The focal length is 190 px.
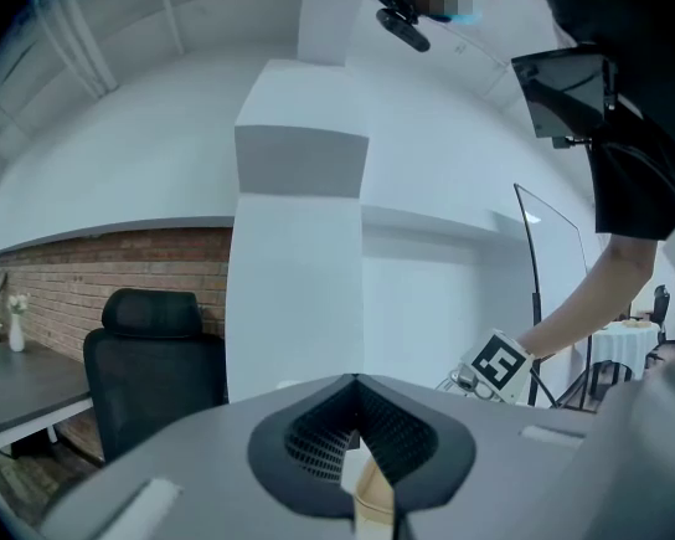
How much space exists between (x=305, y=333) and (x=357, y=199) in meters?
0.482

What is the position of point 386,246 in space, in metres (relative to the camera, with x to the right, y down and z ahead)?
(0.222, -0.109, 0.832)

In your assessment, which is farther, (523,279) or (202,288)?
(523,279)

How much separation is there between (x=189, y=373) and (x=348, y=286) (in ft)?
1.957

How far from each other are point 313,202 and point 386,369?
72.4cm

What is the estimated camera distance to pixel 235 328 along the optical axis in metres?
0.504

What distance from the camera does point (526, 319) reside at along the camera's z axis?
2.965 feet

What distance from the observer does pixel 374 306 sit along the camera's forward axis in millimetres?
771

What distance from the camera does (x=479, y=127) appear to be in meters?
1.015

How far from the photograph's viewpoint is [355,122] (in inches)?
20.46

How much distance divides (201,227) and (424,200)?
955 mm

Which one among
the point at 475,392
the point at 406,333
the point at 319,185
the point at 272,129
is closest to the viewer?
the point at 475,392

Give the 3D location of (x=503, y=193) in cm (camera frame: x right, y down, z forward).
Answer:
(100.7, -49.8, 87.4)

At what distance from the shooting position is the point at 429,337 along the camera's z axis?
78.4cm

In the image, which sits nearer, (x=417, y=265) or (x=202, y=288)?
(x=202, y=288)

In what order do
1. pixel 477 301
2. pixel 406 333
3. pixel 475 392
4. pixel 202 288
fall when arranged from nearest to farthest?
pixel 475 392 → pixel 202 288 → pixel 406 333 → pixel 477 301

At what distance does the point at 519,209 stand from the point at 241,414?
1535 mm

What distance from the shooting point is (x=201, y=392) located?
47.1 cm

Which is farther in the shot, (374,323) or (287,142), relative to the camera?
(374,323)

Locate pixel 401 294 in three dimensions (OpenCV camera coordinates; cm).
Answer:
(28.5, 11.0, 80.0)

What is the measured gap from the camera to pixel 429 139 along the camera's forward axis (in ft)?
2.761

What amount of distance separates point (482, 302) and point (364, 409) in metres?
1.114

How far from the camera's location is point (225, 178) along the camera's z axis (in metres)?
0.633
